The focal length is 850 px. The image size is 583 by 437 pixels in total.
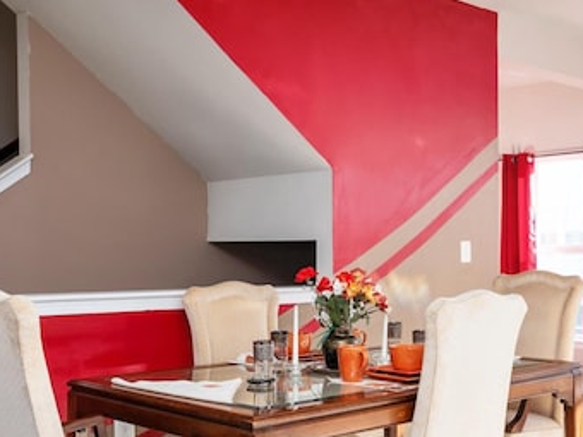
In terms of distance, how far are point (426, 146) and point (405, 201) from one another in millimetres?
350

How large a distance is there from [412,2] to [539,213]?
10.2ft

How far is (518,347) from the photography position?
3.71 metres

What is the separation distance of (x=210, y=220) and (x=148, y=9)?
142cm

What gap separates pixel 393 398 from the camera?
2485 millimetres

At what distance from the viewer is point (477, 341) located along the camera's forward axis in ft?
8.18

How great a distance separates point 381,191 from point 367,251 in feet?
1.05

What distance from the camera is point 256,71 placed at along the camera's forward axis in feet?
12.6

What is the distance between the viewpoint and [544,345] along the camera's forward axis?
3.61 m

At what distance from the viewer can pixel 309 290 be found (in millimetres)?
3995

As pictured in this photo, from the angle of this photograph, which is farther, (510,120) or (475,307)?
(510,120)

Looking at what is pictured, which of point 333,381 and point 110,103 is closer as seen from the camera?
point 333,381

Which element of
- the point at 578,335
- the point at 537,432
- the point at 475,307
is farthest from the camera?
the point at 578,335

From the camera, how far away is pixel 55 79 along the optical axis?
425 centimetres

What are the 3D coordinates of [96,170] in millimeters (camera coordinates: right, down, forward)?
(-961, -237, 4349)

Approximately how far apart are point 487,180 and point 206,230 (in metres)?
1.64

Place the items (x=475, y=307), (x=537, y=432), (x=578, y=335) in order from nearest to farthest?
1. (x=475, y=307)
2. (x=537, y=432)
3. (x=578, y=335)

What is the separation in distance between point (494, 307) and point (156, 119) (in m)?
2.46

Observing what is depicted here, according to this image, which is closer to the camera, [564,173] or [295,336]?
[295,336]

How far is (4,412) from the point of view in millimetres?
2138

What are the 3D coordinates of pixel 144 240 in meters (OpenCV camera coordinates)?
(-0.76, 0.12, 4.55)

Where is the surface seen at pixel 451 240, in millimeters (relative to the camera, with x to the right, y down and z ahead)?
(894, 124, 4672)

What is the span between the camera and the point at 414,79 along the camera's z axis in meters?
4.51
